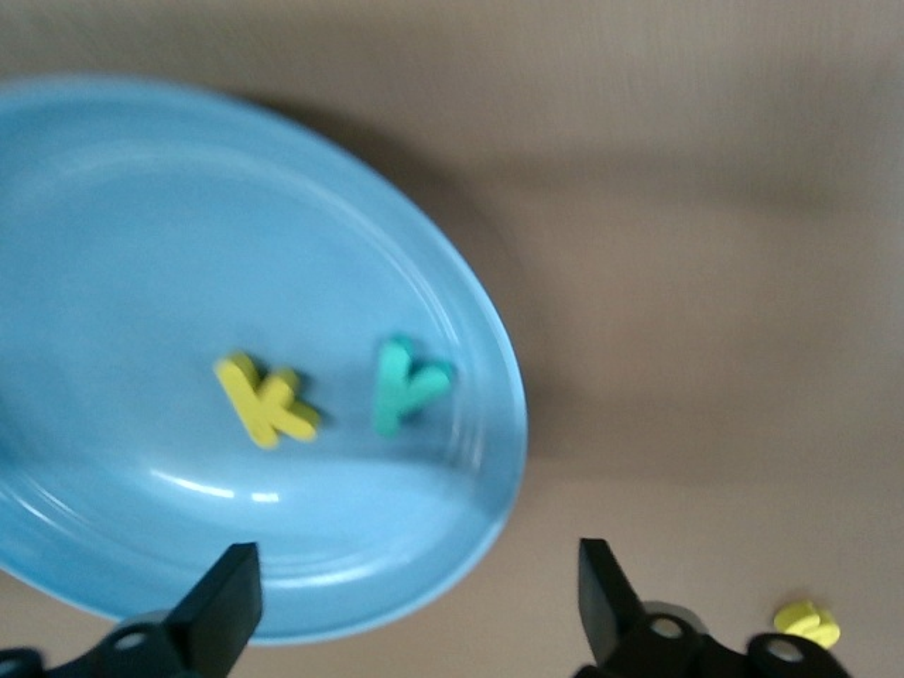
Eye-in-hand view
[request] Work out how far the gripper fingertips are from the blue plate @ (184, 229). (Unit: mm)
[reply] 115 mm
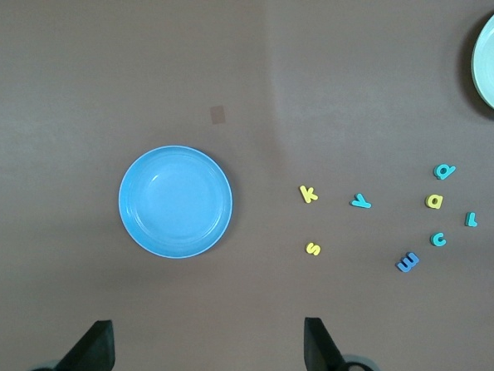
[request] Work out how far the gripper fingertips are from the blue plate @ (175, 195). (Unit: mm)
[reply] 427 mm
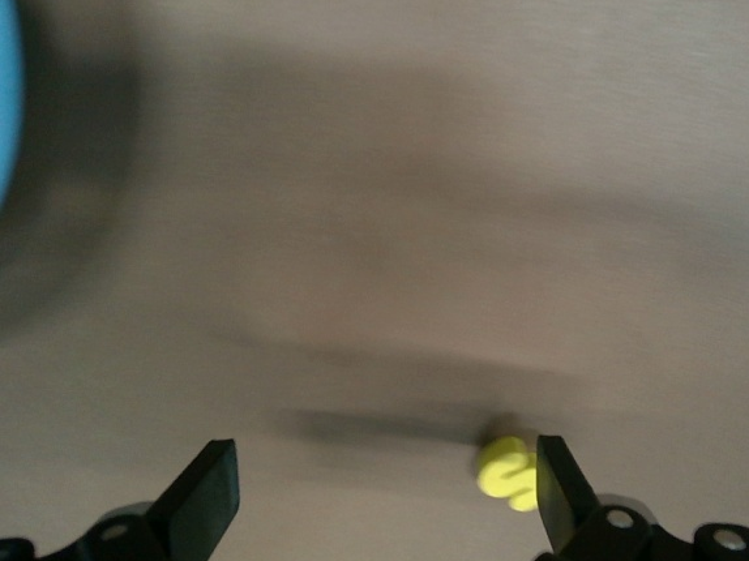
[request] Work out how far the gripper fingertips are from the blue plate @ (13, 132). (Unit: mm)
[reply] 131 mm
